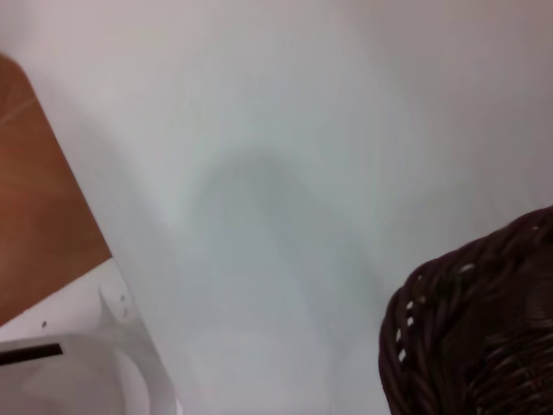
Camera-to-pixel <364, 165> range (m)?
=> 0.307 metres
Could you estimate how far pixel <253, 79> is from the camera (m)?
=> 0.324 metres
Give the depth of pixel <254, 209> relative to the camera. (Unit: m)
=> 0.312 metres
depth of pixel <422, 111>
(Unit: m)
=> 0.306 metres
